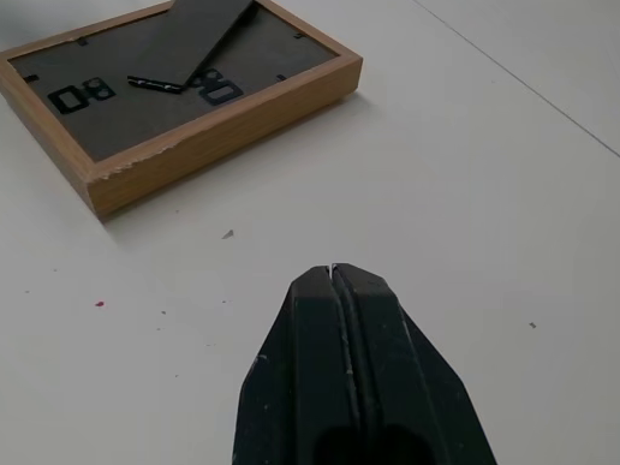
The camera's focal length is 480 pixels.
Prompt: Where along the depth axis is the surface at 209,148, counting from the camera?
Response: 9.1 inches

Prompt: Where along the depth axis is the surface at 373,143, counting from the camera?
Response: 10.7 inches

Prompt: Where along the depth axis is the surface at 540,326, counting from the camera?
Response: 8.1 inches

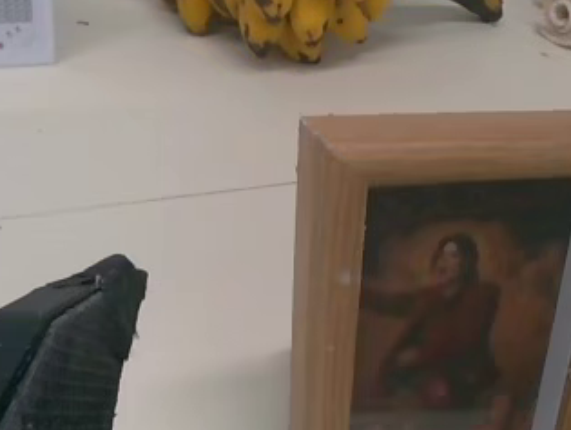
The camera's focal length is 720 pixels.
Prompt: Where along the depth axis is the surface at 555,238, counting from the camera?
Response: 8.5 inches

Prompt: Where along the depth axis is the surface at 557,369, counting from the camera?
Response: 9.3 inches

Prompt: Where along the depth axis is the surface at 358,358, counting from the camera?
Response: 8.6 inches

